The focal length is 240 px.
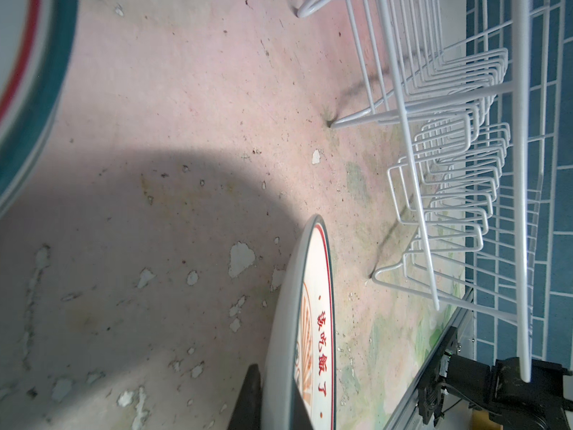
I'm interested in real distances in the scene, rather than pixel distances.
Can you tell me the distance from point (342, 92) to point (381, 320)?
23.2cm

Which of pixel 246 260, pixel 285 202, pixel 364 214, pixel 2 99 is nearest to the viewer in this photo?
pixel 2 99

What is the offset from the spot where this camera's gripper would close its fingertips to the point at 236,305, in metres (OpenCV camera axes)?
(-0.022, -0.007, 0.052)

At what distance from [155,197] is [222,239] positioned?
41 mm

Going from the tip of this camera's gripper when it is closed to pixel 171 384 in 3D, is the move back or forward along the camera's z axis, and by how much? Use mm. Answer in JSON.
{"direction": "forward", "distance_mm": 23}

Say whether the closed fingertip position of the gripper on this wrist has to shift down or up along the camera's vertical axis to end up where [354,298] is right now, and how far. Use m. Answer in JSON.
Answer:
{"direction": "down", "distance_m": 0.021}

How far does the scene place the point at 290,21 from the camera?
0.180 metres

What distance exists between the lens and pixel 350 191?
0.773 feet

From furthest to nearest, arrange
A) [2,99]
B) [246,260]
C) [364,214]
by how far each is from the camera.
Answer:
[364,214] → [246,260] → [2,99]

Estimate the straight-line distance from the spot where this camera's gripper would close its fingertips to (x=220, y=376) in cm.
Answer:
6.0

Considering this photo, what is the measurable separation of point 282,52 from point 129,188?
134mm

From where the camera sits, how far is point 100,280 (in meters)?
0.094

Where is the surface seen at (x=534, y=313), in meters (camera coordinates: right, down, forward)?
(0.584, 0.220, 0.606)

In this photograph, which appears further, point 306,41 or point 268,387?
point 306,41

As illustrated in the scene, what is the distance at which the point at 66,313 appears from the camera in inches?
3.37

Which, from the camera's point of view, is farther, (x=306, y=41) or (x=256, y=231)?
(x=306, y=41)

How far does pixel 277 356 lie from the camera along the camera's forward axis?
0.231ft

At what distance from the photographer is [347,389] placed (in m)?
0.233

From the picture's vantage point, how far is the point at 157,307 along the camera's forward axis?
0.359ft

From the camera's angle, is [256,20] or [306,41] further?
[306,41]

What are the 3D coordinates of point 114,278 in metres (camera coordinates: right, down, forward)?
(-0.075, 0.026, 0.098)

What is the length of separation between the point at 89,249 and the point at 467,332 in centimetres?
79.6

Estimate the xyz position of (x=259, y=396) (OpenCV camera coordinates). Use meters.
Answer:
(-0.008, 0.051, 0.068)

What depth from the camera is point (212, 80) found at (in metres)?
0.135

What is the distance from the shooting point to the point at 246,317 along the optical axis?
14.6cm

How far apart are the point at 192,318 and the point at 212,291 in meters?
0.017

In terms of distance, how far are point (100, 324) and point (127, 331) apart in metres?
0.012
